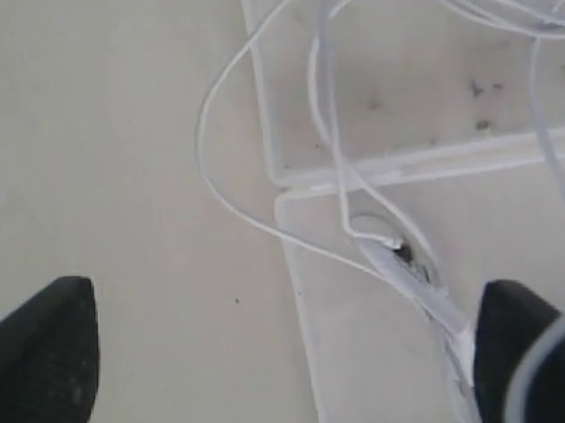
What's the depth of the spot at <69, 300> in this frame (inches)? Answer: About 4.2 in
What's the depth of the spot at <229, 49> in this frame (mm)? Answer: About 179 mm
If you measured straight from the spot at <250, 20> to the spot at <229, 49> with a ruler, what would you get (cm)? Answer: About 1.0 cm
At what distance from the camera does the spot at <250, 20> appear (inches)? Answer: About 7.0 in
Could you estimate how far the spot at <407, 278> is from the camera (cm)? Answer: About 18.2 cm
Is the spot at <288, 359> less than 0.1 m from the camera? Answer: No
